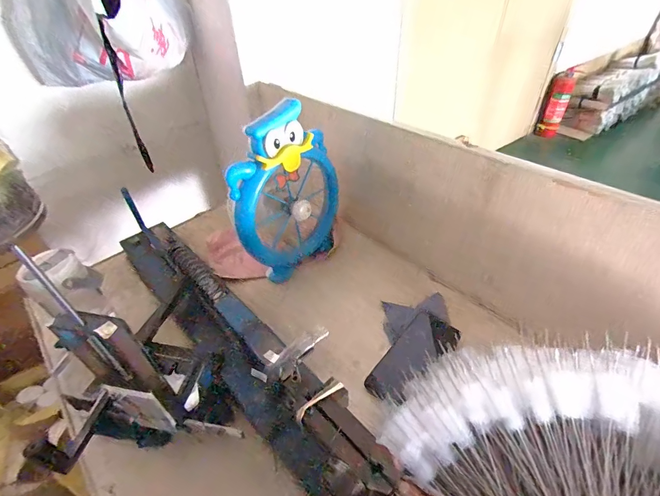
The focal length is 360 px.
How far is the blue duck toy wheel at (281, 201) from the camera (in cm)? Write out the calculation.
Edges: (283, 98), (283, 282)
Actual size ≈ 33.8 cm
Apparent size = 282 - 98 = 184 px
Distance from the camera = focal length × actual size / apparent size = 360 × 33.8 / 184 = 66.1 cm
